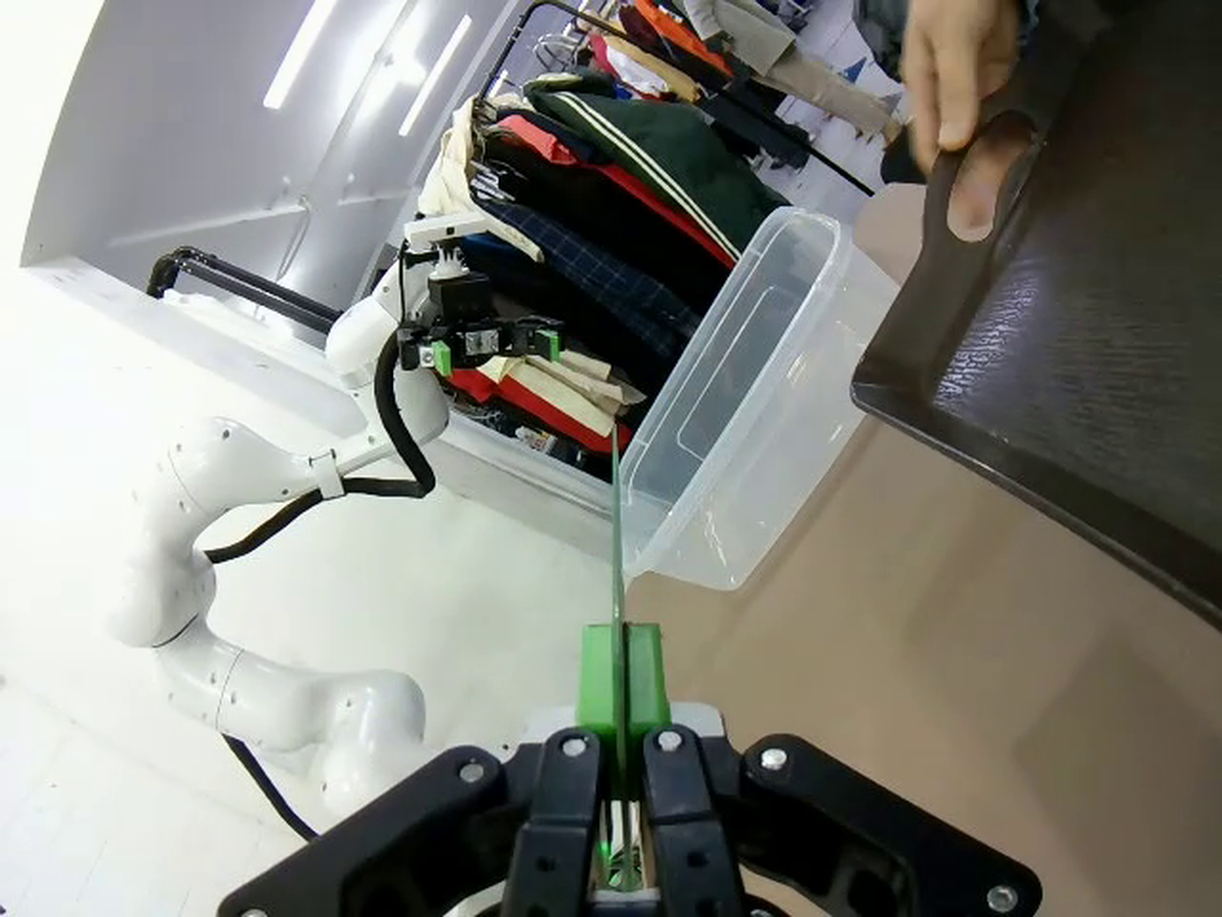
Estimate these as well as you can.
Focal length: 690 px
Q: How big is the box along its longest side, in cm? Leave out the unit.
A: 29.1
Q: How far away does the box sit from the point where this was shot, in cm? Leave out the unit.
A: 48.1
